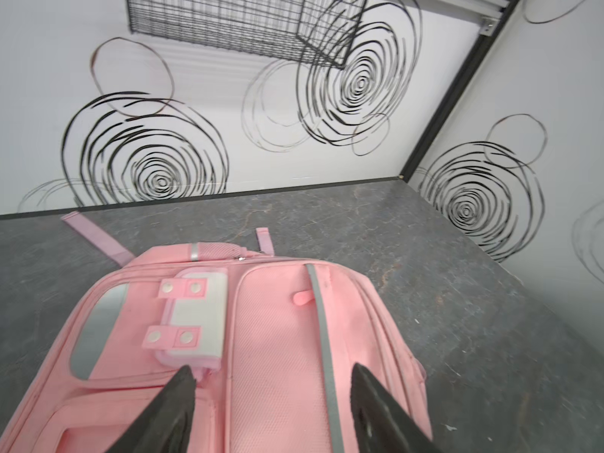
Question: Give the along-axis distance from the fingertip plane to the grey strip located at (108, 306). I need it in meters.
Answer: 0.171 meters.

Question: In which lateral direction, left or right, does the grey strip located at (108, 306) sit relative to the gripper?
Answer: Left.

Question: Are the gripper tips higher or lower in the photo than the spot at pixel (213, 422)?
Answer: Higher.

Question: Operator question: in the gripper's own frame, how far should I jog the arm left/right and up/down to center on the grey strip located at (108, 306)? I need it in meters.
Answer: Left 0.192 meters; down 0.120 meters.

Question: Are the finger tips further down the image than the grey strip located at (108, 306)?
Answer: Yes.

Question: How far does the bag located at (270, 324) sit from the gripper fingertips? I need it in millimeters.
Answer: 188 millimeters.

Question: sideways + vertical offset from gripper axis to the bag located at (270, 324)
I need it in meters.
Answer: Left 0.002 meters; down 0.121 meters.

